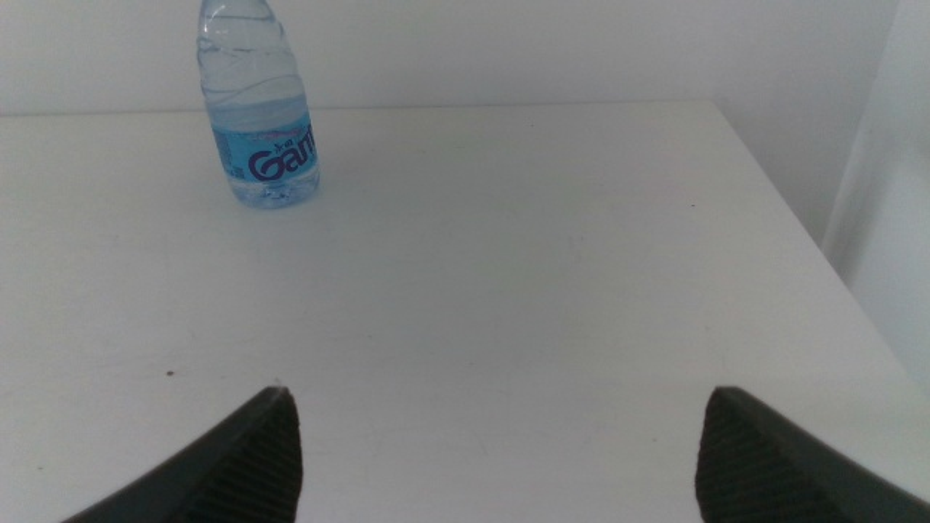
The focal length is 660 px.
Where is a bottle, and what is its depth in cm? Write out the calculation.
Position in the image: (250, 79)
Edges: (208, 111), (303, 89)
Span in the image = √((303 - 208)² + (111 - 89)²) = 98 px
True span ≈ 6.4 cm
Distance from the camera = focal length × true span / span in the image = 660 × 6.4 / 98 = 43.1 cm
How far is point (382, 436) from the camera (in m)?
0.301
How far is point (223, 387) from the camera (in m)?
0.327
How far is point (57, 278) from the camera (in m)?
0.395
